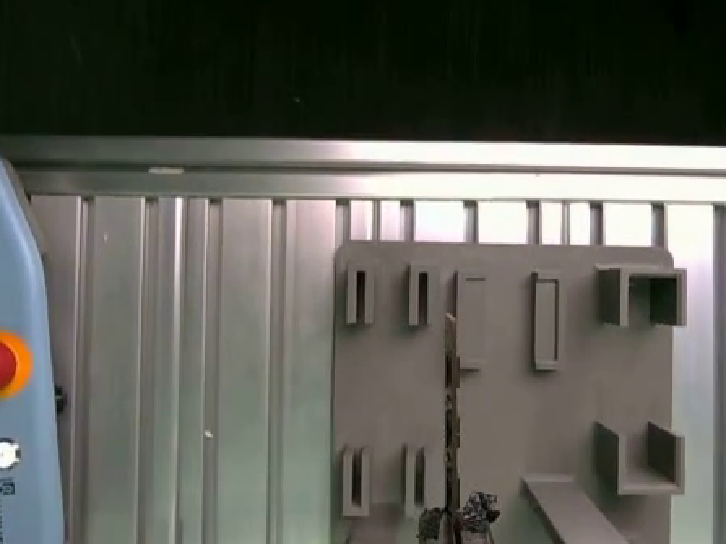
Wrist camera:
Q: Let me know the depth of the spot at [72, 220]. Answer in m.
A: about 0.410 m
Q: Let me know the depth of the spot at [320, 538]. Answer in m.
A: about 0.398 m
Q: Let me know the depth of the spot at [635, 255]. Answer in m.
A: about 0.386 m
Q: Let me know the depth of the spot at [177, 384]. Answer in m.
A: about 0.405 m
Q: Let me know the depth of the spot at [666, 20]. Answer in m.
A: about 1.178 m
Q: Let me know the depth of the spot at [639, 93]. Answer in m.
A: about 1.175 m
